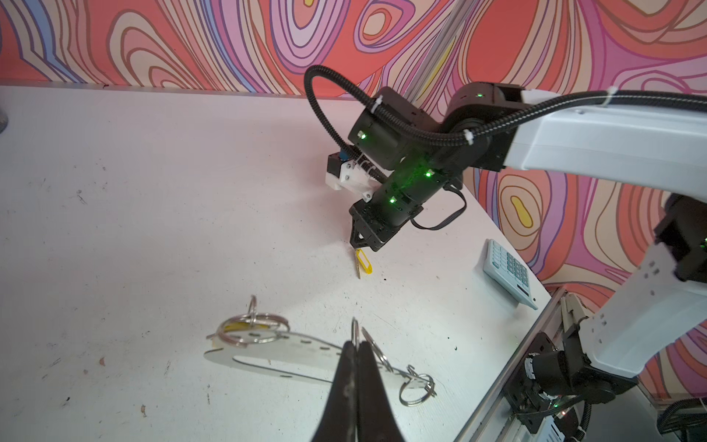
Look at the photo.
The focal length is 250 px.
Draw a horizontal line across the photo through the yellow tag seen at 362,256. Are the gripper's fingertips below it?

Yes.

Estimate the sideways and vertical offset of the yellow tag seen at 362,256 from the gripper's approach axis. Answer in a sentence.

The gripper should go 1.6 cm to the right and 17.6 cm down.

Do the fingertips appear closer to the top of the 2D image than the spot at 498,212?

No.

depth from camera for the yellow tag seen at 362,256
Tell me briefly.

It's about 45.3 cm away.

